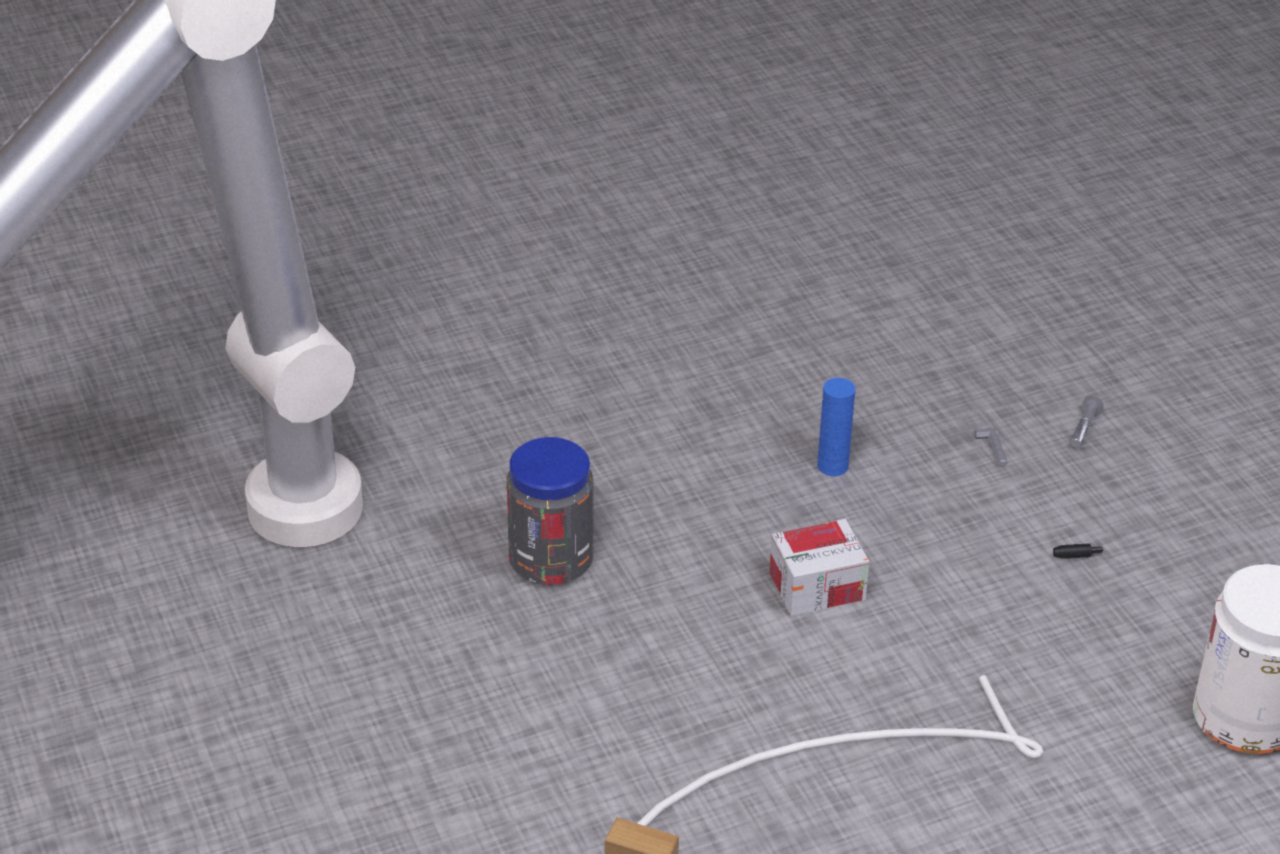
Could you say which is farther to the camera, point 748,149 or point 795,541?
point 748,149

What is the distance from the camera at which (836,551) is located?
202.0cm

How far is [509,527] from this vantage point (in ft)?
6.671

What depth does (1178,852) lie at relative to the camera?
183.9 cm

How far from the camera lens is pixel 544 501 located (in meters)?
1.988

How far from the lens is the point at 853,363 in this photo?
7.491 feet

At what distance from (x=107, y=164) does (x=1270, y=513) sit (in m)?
1.213

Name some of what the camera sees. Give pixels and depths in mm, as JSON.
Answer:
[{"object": "jar", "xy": [550, 511], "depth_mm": 1990}]

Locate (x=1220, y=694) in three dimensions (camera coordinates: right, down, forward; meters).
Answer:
(0.448, 0.206, 1.889)

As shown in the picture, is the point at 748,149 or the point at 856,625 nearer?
the point at 856,625

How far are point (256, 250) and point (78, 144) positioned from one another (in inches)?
8.11

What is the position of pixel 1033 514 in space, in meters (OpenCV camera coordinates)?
(0.342, 0.076, 2.126)

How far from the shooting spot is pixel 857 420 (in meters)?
2.220

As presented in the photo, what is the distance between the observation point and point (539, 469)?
1994 millimetres

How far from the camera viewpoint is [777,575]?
6.699ft

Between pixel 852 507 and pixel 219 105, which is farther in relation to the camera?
pixel 852 507

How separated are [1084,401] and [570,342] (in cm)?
47.9

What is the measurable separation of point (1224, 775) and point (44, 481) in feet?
3.375
